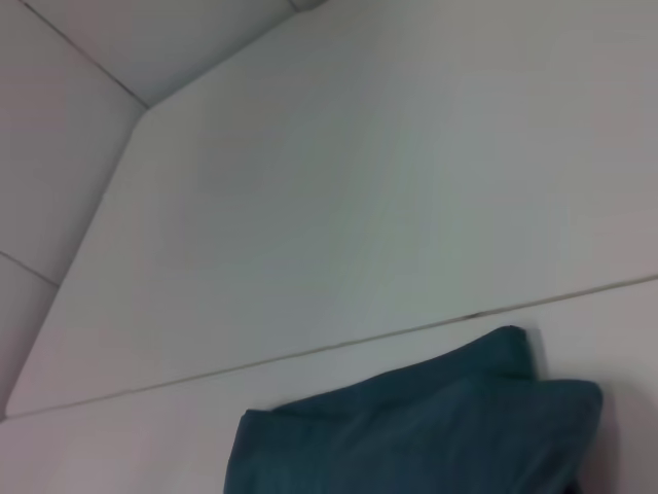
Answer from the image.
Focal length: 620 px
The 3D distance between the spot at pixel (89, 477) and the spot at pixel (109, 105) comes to 677 mm.
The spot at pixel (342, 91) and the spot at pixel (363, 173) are 166 mm apart.
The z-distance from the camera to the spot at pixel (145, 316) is 727 mm.
